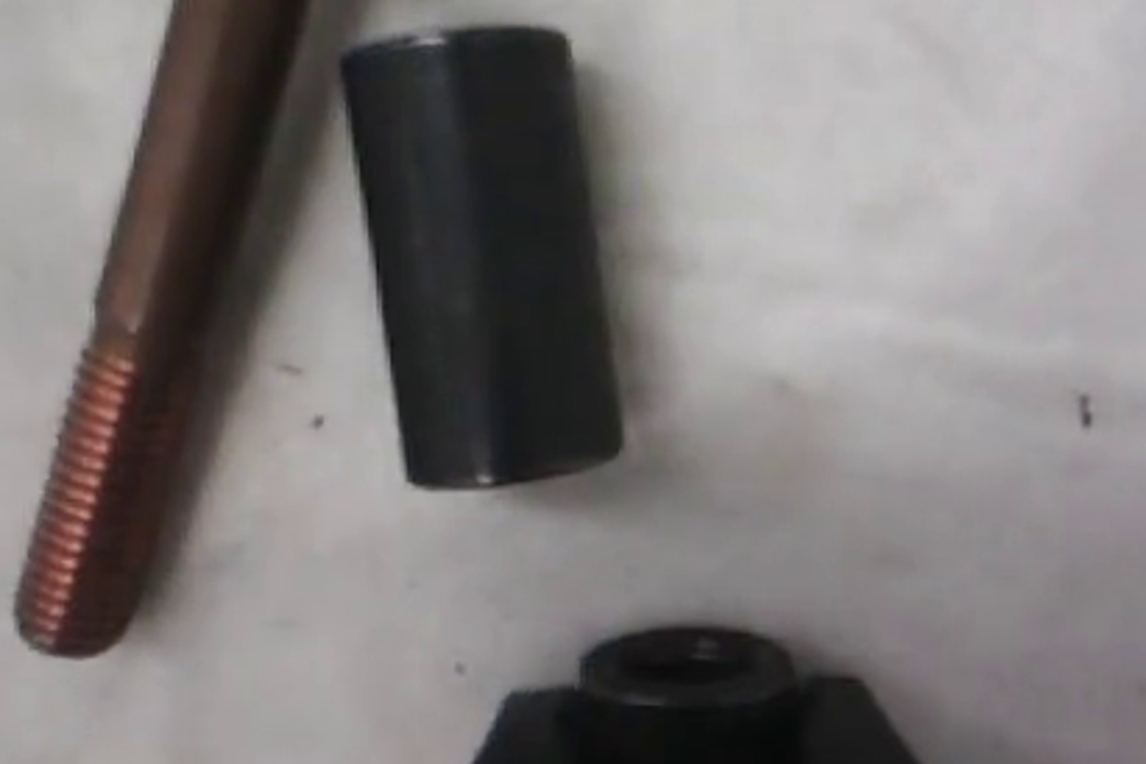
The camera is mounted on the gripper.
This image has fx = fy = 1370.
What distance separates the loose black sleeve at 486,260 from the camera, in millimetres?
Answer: 100
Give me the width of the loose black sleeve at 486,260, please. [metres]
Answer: 0.017
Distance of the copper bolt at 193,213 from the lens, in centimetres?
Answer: 10.7
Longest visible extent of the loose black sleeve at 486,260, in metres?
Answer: 0.033
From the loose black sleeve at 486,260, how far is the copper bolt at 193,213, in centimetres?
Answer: 2.5
